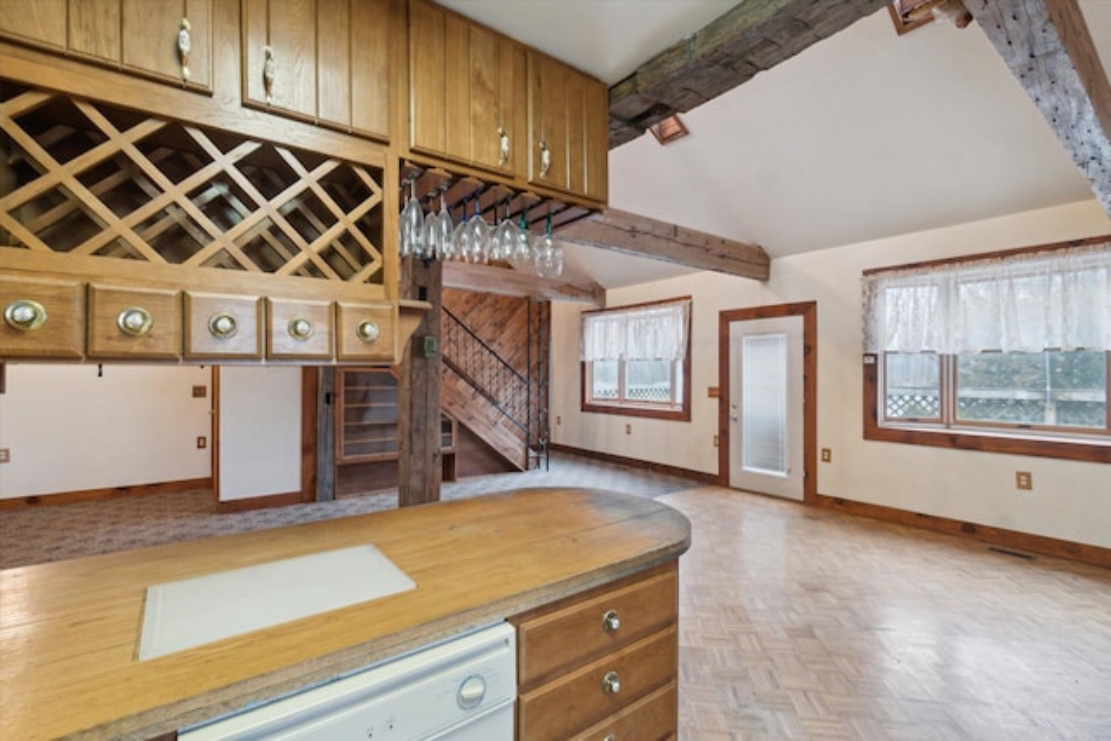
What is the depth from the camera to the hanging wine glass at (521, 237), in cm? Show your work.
Opposite edges: (527, 213), (513, 267)
Actual span across the view ≈ 19.4 cm
Span in pixels = √((527 − 513)² + (267 − 213)²) = 56 px
Focal length ≈ 510 px
Distance = focal length × actual span / span in pixels = 510 × 19.4 / 56 = 176.7 cm
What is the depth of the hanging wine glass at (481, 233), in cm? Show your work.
Opposite edges: (479, 196), (485, 263)
Actual span across the view ≈ 22.2 cm
Span in pixels = √((485 − 479)² + (263 − 196)²) = 67 px
Distance = focal length × actual span / span in pixels = 510 × 22.2 / 67 = 169.0 cm
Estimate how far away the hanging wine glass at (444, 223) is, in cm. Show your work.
Opposite edges: (445, 187), (444, 260)
Actual span across the view ≈ 23.5 cm
Span in pixels = √((445 − 444)² + (260 − 187)²) = 73 px
Distance = focal length × actual span / span in pixels = 510 × 23.5 / 73 = 164.2 cm
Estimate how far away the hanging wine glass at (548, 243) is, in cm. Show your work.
Opposite edges: (548, 215), (548, 278)
Actual span across the view ≈ 22.8 cm
Span in pixels = 278 − 215 = 63 px
Distance = focal length × actual span / span in pixels = 510 × 22.8 / 63 = 184.6 cm
